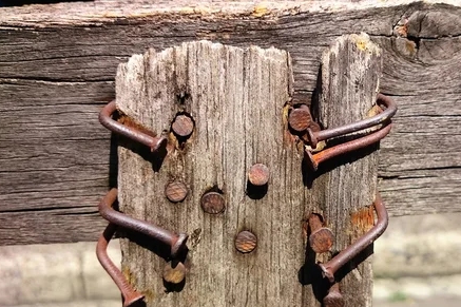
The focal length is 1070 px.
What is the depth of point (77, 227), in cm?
44.0
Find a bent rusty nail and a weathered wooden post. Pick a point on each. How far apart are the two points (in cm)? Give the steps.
Bent rusty nail: at (140, 225), depth ≈ 39.4 cm
Weathered wooden post: at (246, 228), depth ≈ 40.8 cm
Offset in the image plane ≈ 3.8 cm
Depth offset = 40.8 - 39.4 = 1.4 cm
Total distance = √(offset in the image plane² + depth offset²) = √(3.8² + 1.4²) = 4.0 cm
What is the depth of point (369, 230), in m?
0.407
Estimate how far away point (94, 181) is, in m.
0.428
